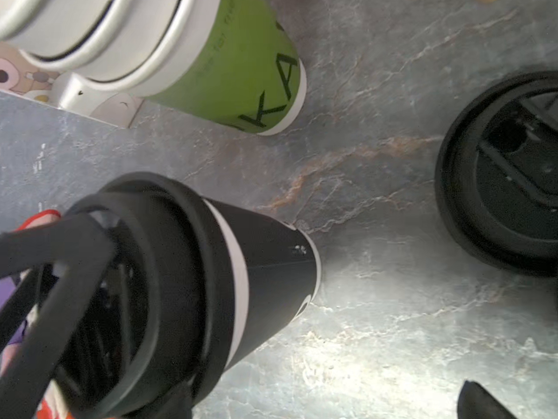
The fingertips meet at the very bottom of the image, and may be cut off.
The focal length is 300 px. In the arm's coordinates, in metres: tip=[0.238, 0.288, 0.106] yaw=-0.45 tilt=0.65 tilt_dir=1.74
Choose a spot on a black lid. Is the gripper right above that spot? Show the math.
Black lid: pixel (554, 132)
Going straight down, the gripper lands at: (386, 328)
Gap right in the image ~ 0.078 m
Gap up in the image ~ 0.092 m
Image right, in the arm's axes = (cos(yaw), sin(yaw)) = (cos(-0.45), sin(-0.45)) = (0.900, -0.435)
Image up, in the arm's axes = (-sin(yaw), cos(yaw)) = (0.435, 0.900)
Move = gap right * image right + gap up * image up = 0.078 * (0.900, -0.435) + 0.092 * (0.435, 0.900) = (0.110, 0.049) m
New position = tip + move = (0.238, 0.288) + (0.110, 0.049) = (0.348, 0.337) m
Distance to move = sqrt(0.110**2 + 0.049**2) = 0.120 m
Lined up (within 0.02 m)? 0.120 >= 0.02, so no
